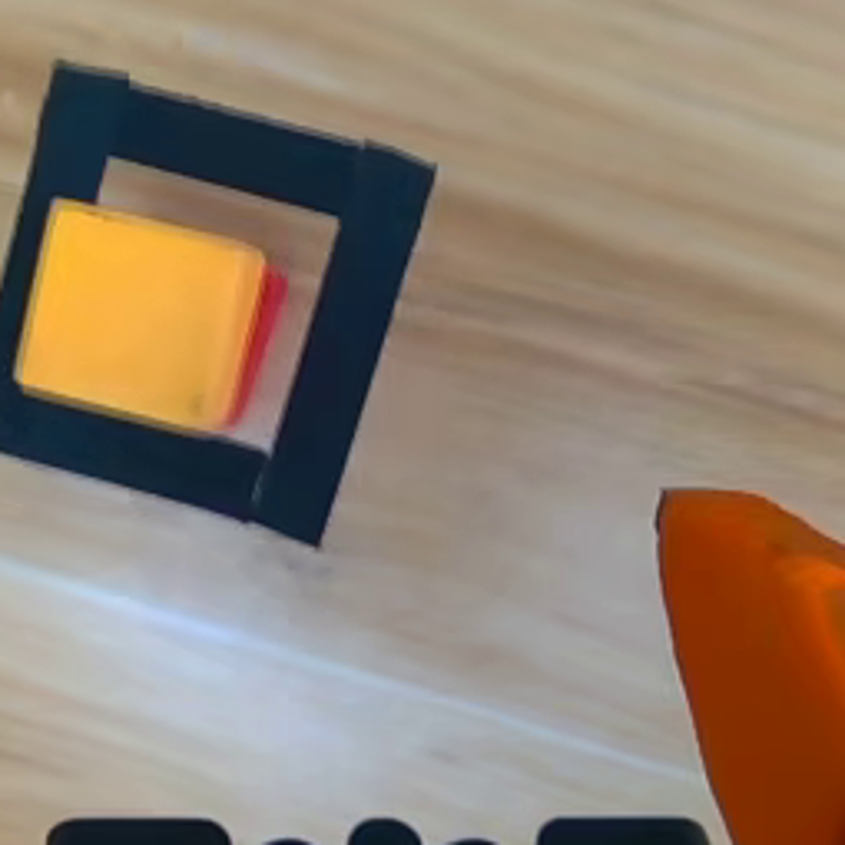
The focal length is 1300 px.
Judging by the image, how wide do you think the yellow cube at column 144, row 306 is, in millimetres? Number only. 45
Checking: how far is the yellow cube at column 144, row 306 from my camera right now, in millimetres? Number only. 259
